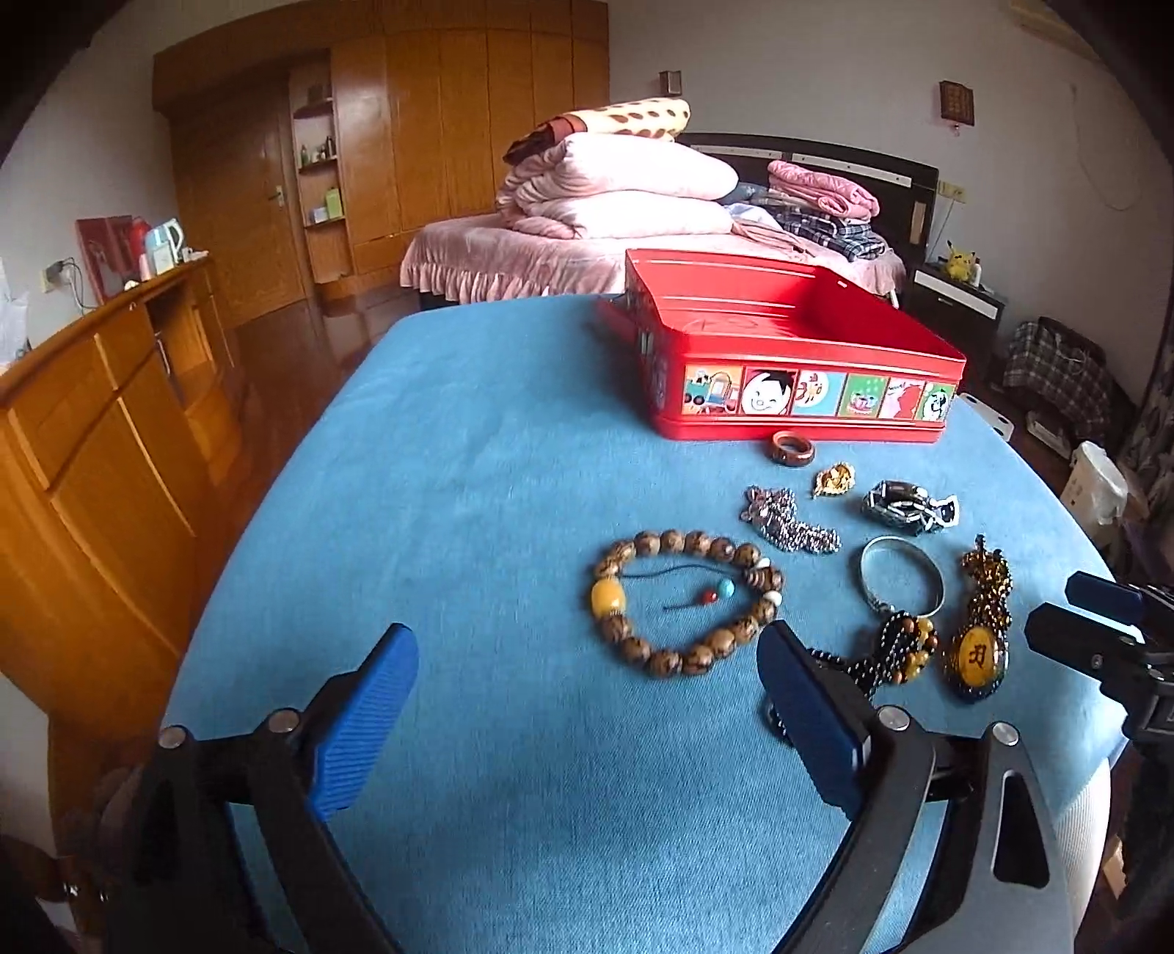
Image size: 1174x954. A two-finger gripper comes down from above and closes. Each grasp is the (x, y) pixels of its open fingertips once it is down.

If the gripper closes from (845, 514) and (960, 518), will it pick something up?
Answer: Yes

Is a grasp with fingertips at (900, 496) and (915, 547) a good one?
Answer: Yes

